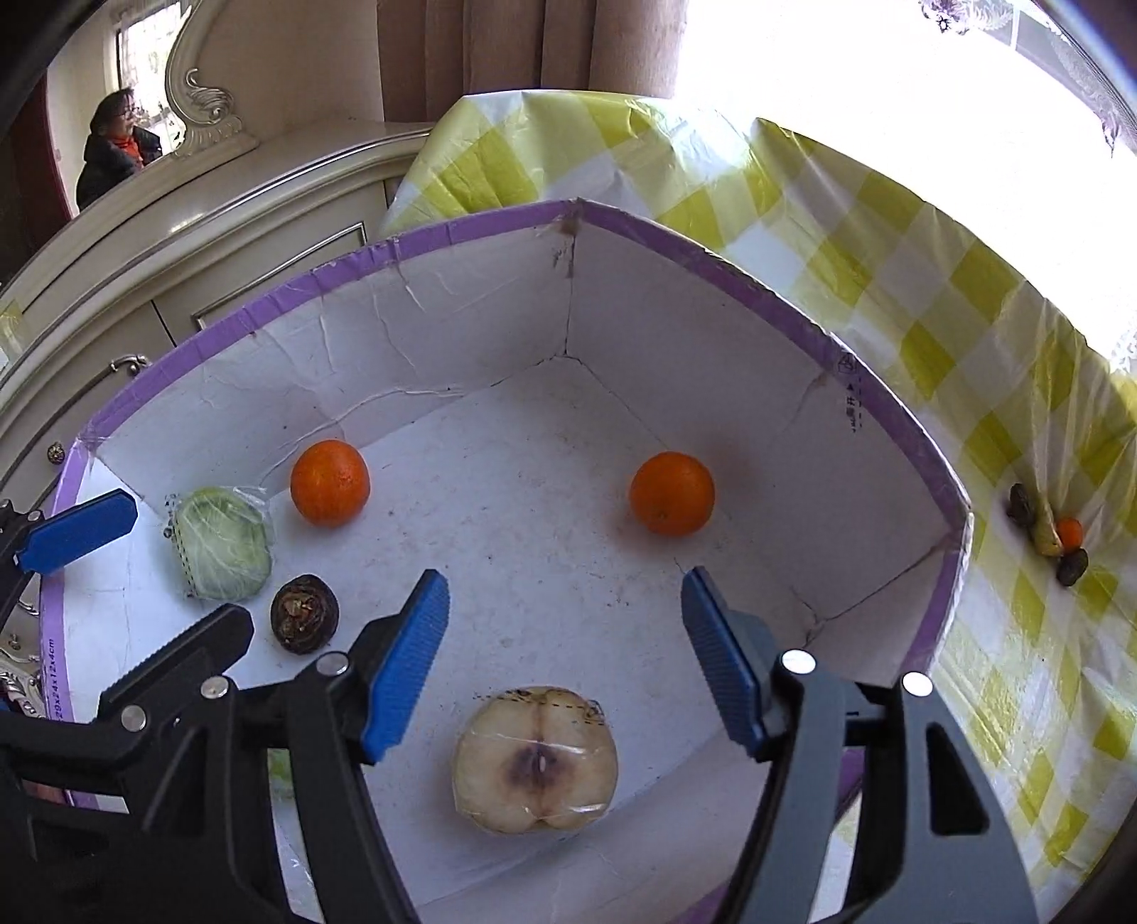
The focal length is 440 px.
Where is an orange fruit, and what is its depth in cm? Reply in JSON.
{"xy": [673, 485], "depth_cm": 20.7}
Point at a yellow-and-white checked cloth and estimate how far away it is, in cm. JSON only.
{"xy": [728, 197], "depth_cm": 27.3}
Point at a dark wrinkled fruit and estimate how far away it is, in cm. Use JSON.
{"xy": [305, 610], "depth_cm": 17.2}
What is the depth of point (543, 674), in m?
0.183
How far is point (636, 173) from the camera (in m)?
0.234
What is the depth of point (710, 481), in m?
0.213
